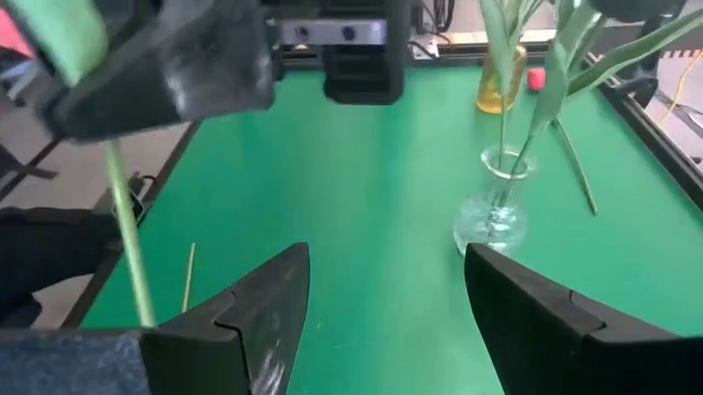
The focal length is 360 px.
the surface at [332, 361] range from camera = 13in
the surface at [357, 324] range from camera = 14in
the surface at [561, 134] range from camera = 22in
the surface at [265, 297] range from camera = 3in
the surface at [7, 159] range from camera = 74in
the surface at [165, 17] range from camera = 5in
